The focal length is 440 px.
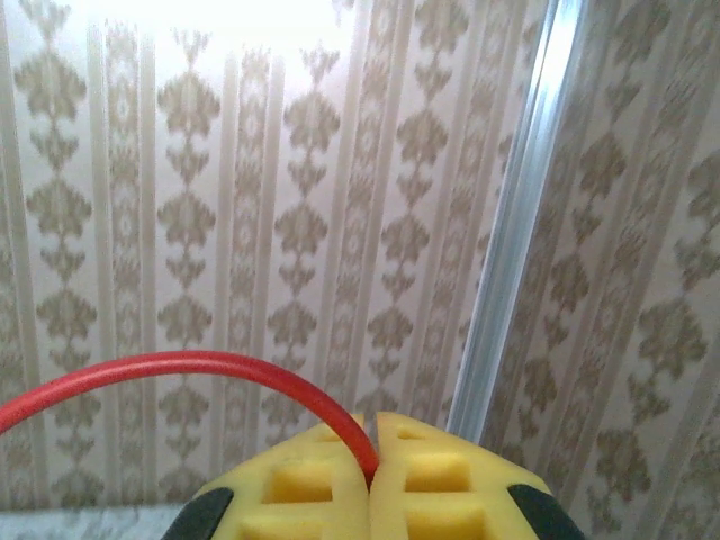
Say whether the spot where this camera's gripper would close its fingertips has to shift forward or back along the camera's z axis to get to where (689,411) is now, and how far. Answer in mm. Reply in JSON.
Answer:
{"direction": "forward", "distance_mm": 264}

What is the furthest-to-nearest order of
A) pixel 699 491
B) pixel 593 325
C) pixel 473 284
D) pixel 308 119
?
pixel 473 284 > pixel 308 119 > pixel 593 325 > pixel 699 491

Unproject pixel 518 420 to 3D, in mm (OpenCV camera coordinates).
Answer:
(209, 203, 591)

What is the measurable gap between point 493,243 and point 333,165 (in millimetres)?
250

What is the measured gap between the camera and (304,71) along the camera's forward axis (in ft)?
1.67

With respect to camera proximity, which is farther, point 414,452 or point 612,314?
point 612,314

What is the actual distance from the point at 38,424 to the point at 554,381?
2.202 ft

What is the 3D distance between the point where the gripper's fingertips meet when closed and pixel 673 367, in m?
0.39

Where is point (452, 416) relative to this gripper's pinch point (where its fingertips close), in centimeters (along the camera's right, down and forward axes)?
(14.3, 20.2, 61.5)

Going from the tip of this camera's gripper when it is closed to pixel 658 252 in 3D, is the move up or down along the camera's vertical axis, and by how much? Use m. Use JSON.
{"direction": "up", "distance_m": 0.051}

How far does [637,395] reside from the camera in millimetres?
407

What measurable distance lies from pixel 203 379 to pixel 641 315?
53.6cm

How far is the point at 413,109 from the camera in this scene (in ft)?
1.79

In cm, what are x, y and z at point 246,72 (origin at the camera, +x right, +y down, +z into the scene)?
(-13.3, -22.5, 49.9)

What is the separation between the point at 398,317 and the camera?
2.090ft

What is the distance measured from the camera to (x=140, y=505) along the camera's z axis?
2.135 ft

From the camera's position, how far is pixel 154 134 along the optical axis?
502 millimetres

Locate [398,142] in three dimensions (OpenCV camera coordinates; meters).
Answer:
(0.045, -0.161, 0.556)

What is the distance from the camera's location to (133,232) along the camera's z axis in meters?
0.53

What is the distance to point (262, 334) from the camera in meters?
0.61

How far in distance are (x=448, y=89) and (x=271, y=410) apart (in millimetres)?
504

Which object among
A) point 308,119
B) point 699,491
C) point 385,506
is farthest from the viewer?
point 308,119

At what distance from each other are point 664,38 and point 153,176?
21.68 inches

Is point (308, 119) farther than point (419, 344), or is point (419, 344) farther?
point (419, 344)

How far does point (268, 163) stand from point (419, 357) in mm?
354

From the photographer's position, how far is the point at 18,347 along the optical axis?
1.796 ft

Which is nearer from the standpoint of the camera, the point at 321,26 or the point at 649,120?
the point at 649,120
